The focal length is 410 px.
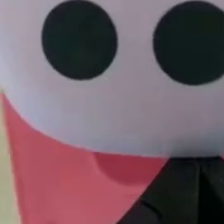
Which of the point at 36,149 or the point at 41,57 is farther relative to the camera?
the point at 36,149

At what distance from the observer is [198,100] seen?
88 millimetres

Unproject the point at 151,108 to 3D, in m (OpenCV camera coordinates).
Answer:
(0.009, -0.001, 0.091)

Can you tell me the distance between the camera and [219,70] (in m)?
0.085

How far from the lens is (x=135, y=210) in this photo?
2.85 inches

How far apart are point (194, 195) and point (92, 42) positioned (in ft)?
0.127

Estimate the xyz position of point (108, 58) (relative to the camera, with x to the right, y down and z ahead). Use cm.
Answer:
(-0.1, -1.2, 9.0)

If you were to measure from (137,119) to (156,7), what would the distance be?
25 millimetres

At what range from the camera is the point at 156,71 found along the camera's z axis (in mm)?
88

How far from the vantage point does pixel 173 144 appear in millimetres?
94

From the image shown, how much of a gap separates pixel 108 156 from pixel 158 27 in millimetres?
109

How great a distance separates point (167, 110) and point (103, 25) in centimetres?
2.3

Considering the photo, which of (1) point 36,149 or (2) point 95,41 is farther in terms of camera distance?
(1) point 36,149

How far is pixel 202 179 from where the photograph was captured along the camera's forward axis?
8.7cm

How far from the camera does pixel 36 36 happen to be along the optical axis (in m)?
0.094

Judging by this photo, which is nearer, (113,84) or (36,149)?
(113,84)

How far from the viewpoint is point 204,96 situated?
0.088 meters

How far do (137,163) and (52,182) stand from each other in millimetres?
39

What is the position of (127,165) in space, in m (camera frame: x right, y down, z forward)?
(0.007, 0.024, 0.186)

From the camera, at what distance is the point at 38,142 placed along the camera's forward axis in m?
0.189
